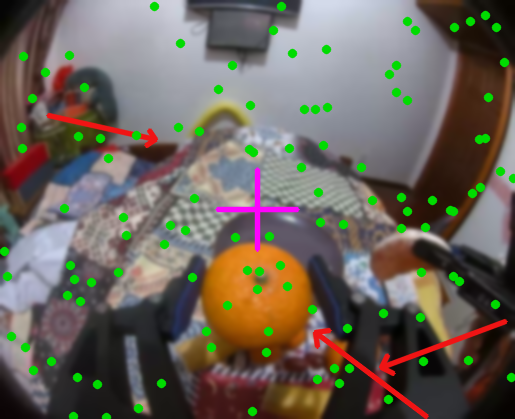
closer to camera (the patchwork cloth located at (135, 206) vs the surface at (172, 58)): patchwork cloth located at (135, 206)
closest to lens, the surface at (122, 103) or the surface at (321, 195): surface at (321, 195)
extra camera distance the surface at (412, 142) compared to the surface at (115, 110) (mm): 428
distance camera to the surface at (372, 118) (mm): 1341
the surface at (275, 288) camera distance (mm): 89
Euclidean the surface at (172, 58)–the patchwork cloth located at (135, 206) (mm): 1250
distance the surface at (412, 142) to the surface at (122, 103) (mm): 2635
